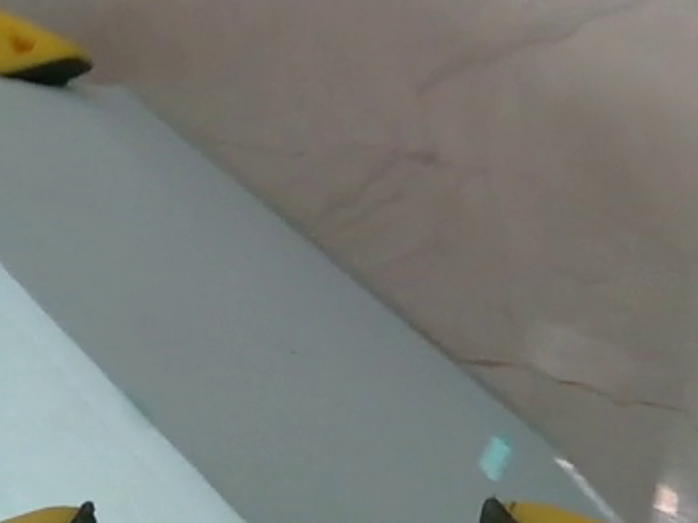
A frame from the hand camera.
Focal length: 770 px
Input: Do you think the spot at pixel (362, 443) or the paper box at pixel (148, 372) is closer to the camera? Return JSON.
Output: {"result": "paper box at pixel (148, 372)"}
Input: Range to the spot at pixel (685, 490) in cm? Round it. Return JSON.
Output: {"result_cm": 19}
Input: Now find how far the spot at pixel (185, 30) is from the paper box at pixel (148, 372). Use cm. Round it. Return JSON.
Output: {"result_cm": 12}
